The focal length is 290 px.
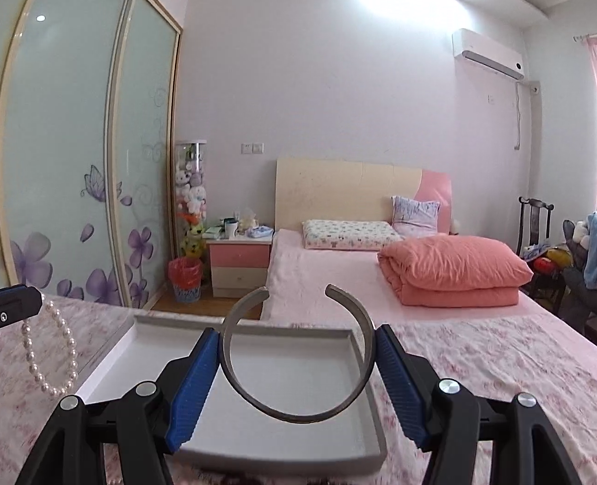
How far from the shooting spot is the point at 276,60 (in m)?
1.983

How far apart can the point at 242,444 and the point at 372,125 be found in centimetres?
232.7

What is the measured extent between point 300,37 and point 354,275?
6.443ft

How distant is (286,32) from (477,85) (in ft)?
5.963

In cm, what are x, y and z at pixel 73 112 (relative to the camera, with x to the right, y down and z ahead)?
(-106.6, -64.1, 93.2)

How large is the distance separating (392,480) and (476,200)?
272.8 cm

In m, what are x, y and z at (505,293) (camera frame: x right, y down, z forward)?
(0.971, 0.226, 1.063)

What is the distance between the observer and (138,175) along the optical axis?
1.651 meters

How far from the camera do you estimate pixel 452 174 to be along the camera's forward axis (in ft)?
7.353

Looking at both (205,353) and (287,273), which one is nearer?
(205,353)

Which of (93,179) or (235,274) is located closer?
(93,179)

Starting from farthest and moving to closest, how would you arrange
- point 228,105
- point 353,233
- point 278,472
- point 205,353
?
1. point 228,105
2. point 353,233
3. point 278,472
4. point 205,353

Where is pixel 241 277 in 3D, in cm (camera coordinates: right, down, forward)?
(-41.7, 25.3, 203.8)

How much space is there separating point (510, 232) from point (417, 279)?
2198 mm

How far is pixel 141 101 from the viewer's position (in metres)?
1.536

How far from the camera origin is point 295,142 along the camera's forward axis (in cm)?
216.3

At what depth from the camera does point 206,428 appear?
9.15 inches

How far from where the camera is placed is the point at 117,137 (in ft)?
4.389

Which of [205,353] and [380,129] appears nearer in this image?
[205,353]

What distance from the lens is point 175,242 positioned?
7.543 feet

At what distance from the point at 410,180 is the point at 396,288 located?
1.253m

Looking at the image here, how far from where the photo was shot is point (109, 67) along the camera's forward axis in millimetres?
1121

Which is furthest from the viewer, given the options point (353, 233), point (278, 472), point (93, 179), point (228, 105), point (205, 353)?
point (228, 105)
